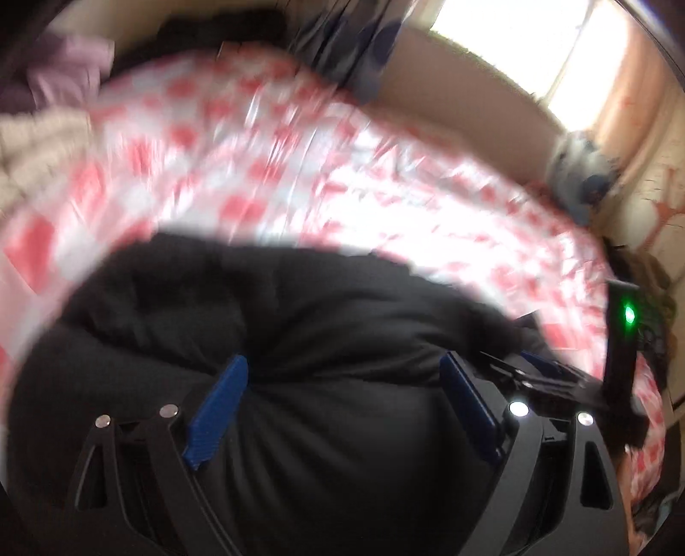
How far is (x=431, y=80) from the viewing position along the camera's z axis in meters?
0.63

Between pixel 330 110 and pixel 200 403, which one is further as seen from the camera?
pixel 330 110

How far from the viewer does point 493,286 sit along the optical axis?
34.9 centimetres

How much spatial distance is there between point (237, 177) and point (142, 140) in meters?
0.15

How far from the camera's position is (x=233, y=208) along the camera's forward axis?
0.944 ft

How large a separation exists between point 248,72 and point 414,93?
559 millimetres

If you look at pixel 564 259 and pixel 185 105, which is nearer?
pixel 185 105

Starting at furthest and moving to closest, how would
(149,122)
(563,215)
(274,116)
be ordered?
1. (563,215)
2. (274,116)
3. (149,122)

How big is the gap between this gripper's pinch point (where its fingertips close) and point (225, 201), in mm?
254

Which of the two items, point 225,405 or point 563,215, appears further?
point 563,215

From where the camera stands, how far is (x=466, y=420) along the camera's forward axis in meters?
0.08

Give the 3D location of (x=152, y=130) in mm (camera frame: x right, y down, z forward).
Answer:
(-268, -216, 245)

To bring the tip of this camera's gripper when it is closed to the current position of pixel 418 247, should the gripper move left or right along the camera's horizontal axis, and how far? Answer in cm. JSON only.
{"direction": "right", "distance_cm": 10.1}

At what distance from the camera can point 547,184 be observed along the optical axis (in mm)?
810

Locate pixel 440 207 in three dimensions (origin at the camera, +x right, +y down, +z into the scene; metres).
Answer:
(0.175, -0.141, 0.442)

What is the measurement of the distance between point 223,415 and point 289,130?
1.462ft

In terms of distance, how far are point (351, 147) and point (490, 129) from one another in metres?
0.68

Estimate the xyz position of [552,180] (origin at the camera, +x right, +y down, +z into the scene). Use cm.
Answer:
(87.7, -43.8, 77.9)

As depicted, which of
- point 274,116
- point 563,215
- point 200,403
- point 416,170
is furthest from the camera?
point 563,215

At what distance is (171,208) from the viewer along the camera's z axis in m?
0.25

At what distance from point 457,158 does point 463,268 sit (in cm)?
42.3

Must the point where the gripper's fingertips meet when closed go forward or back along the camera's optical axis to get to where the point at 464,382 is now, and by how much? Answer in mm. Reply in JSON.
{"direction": "back", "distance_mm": 42}

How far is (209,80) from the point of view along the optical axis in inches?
12.74

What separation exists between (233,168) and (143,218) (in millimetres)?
153

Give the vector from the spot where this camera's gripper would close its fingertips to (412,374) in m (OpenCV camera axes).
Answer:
(0.038, 0.015, 0.005)

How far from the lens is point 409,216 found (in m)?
0.39

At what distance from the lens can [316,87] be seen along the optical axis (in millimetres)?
500
